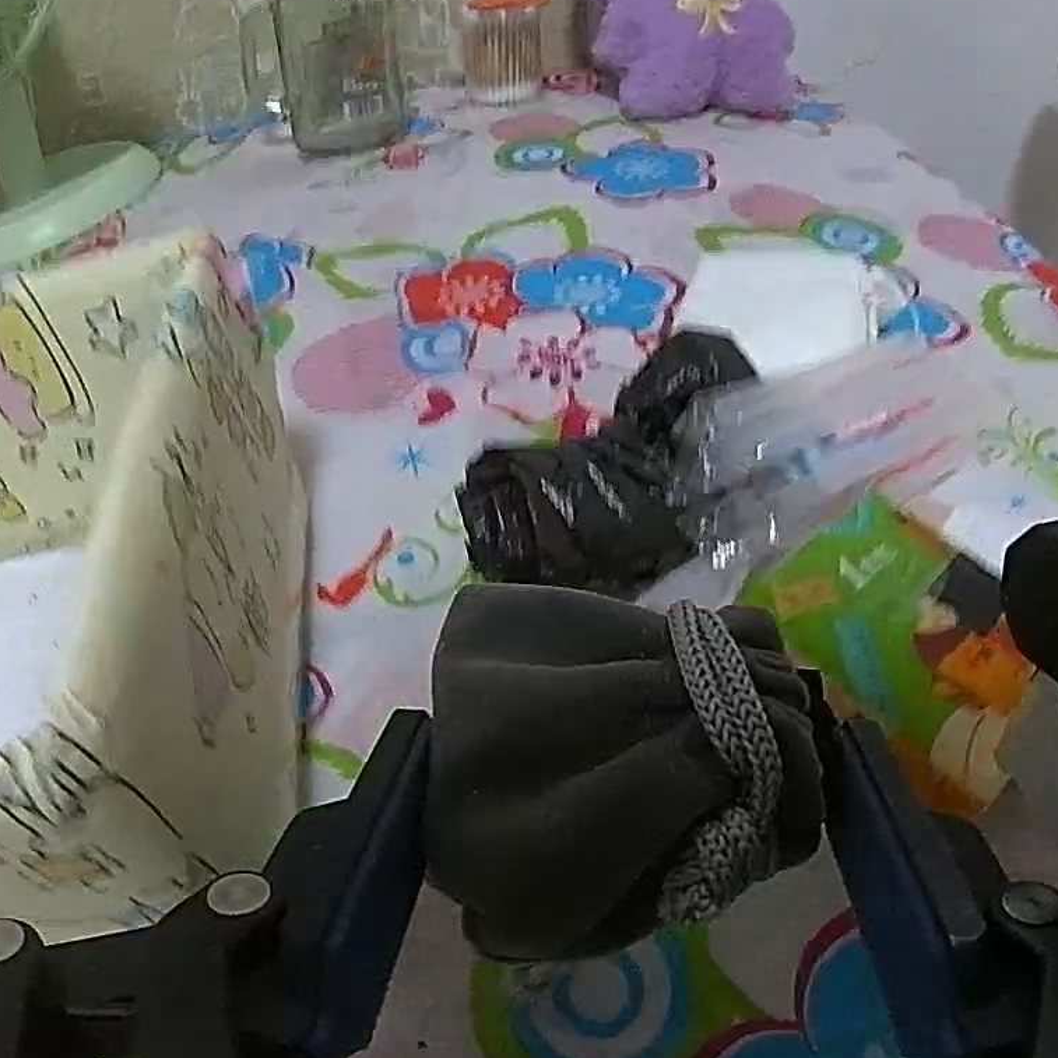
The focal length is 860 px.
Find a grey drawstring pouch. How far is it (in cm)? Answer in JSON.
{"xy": [622, 758], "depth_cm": 10.4}
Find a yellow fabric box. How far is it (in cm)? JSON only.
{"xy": [95, 406], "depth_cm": 19.8}
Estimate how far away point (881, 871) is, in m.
0.08
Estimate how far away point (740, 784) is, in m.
0.10
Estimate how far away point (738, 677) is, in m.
0.11
